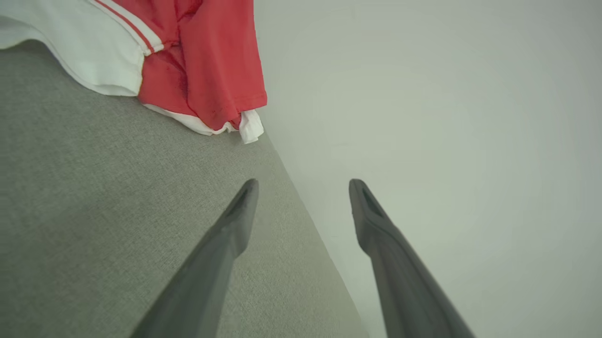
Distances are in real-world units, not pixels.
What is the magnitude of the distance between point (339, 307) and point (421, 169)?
0.379 meters

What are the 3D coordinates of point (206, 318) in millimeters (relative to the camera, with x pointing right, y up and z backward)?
(-24, -40, -58)

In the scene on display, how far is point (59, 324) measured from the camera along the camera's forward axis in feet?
0.337

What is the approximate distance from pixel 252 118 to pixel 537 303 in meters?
1.036

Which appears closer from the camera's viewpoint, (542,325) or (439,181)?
(439,181)

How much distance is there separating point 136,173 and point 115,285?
0.072m

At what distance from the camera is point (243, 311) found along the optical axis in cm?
20.1

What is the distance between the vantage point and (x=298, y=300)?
29.0cm

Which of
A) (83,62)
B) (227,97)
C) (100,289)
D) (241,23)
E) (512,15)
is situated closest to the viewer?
(100,289)

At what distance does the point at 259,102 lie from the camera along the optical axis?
0.283 m

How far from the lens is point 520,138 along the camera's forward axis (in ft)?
1.739

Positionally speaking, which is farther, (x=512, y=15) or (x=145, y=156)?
(x=512, y=15)

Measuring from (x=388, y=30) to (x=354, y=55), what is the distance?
0.085 metres

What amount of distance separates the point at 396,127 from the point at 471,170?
225mm

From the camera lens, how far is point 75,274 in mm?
114

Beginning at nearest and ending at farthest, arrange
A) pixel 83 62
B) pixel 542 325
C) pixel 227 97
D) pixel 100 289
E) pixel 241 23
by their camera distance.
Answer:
1. pixel 100 289
2. pixel 83 62
3. pixel 227 97
4. pixel 241 23
5. pixel 542 325

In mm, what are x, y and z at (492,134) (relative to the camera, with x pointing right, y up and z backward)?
(457, 68, -535)

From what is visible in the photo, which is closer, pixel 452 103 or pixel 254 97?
pixel 254 97

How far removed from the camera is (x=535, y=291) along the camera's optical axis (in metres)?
0.665

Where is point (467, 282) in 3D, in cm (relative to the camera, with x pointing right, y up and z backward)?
(50.8, -36.6, -68.0)

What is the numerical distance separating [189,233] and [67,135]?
102mm

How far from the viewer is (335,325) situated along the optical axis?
374 millimetres

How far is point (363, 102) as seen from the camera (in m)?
0.544
